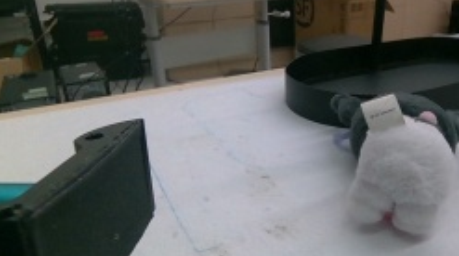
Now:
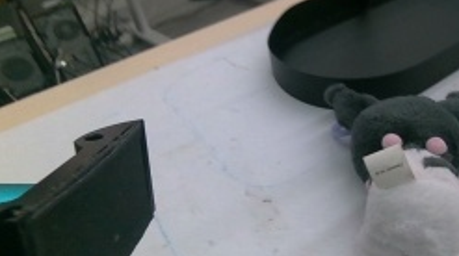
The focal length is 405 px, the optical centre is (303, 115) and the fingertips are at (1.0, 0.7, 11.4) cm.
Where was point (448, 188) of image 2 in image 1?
[435, 136]
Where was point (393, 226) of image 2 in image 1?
[383, 159]
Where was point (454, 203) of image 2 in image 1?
[440, 146]
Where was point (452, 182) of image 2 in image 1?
[439, 136]
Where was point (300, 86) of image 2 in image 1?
[309, 104]
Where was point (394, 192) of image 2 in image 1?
[386, 133]
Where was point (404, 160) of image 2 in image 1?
[396, 107]
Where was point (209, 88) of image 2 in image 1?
[226, 105]
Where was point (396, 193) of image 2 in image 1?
[387, 134]
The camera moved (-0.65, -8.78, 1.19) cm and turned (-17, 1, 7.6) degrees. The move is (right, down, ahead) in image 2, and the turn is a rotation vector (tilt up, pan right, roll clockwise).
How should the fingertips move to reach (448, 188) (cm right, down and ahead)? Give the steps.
Same point in image 1: (435, 136)
Lens distortion: small
Corrected for the turn = (435, 136) rotated by (17, -1, -7.6) degrees = (425, -4)
Disparity in y = -4 - 188 = -192 px
Pixels from centre = -4 - 115 = -119 px
Depth = (focal length × move down - pixels from centre × move ahead) / disparity = (405 × (-8.78) - (-119) × 1.19) / (-192) = (-3555.9 - (-141.61)) / (-192) = -3414.29 / (-192) = 17.8 cm
Right of the camera = (x - centre x) × depth / focal length = (448 - 303) × 17.8 / 405 = 6.4 cm
Down from the camera = (y - centre y) × depth / focal length = (188 - 115) × 17.8 / 405 = 3.2 cm
Offset = (right, down, depth) - fingertips = (6.4, 3.2, 17.8) - (1.0, 0.7, 11.4) = (5.4, 2.5, 6.4) cm
Is that point where the fingertips would close? no
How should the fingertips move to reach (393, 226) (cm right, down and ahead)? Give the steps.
Same point in image 1: (383, 159)
Lens distortion: small
Corrected for the turn = (383, 159) rotated by (17, -1, -7.6) degrees = (374, 27)
Disparity in y = 27 - 226 = -199 px
Pixels from centre = 27 - 115 = -88 px
Depth = (focal length × move down - pixels from centre × move ahead) / disparity = (405 × (-8.78) - (-88) × 1.19) / (-199) = (-3555.9 - (-104.72)) / (-199) = -3451.18 / (-199) = 17.3 cm
Right of the camera = (x - centre x) × depth / focal length = (393 - 303) × 17.3 / 405 = 3.8 cm
Down from the camera = (y - centre y) × depth / focal length = (226 - 115) × 17.3 / 405 = 4.7 cm
Offset = (right, down, depth) - fingertips = (3.8, 4.7, 17.3) - (1.0, 0.7, 11.4) = (2.8, 4.0, 5.9) cm
Is that point where the fingertips would close? no
